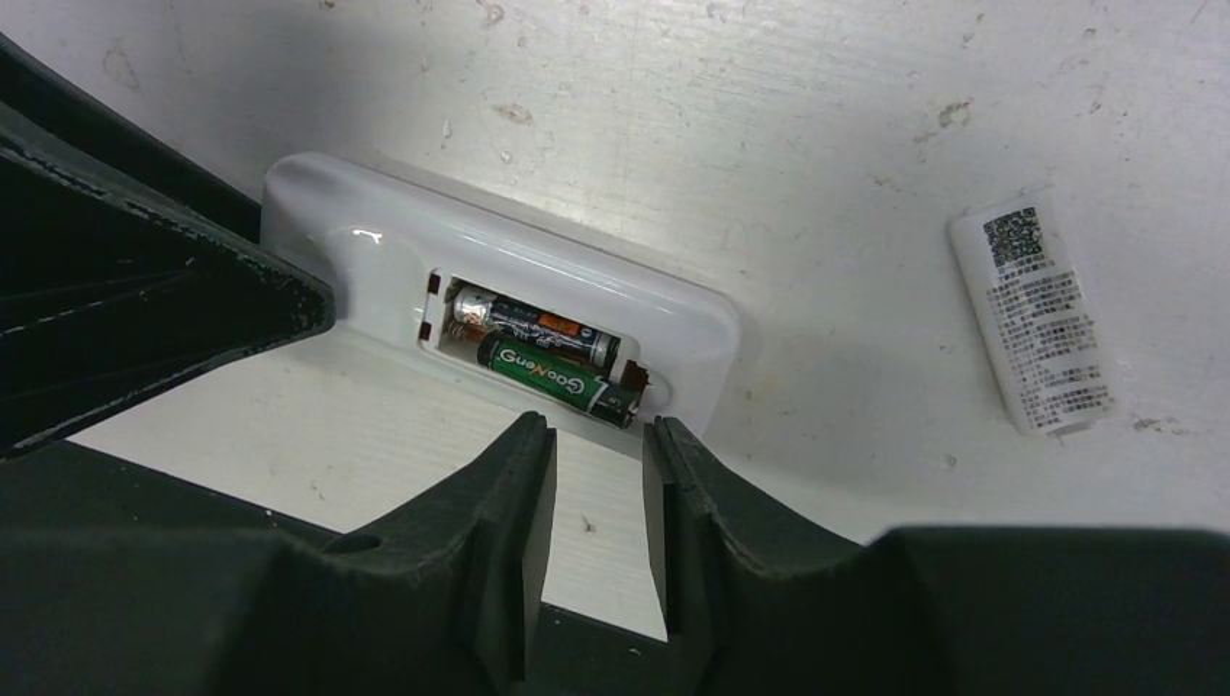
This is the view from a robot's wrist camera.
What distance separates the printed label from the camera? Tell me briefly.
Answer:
Measured from the camera, the printed label is 14.5 centimetres away.
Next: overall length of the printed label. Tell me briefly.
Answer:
The length of the printed label is about 5.7 centimetres.
